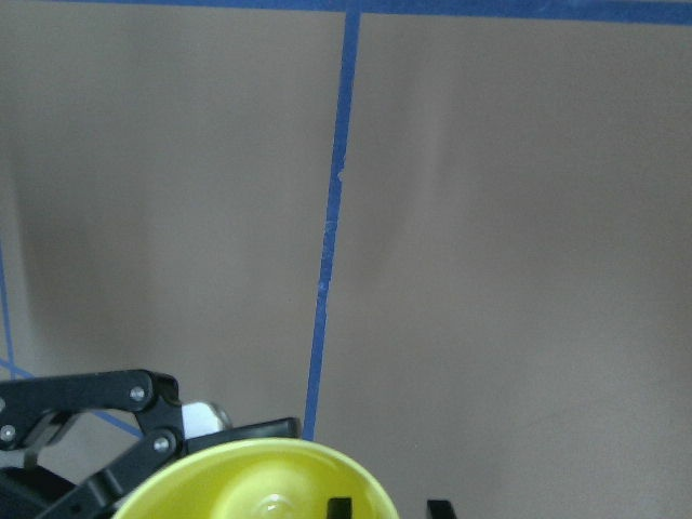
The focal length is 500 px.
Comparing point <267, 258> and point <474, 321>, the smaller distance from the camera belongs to point <474, 321>.
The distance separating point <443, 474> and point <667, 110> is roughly 26.6 centimeters.
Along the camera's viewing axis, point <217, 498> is 16.0 centimeters out.
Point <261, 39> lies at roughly 33.7 centimeters from the camera.
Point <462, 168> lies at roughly 29.7 centimeters from the camera.
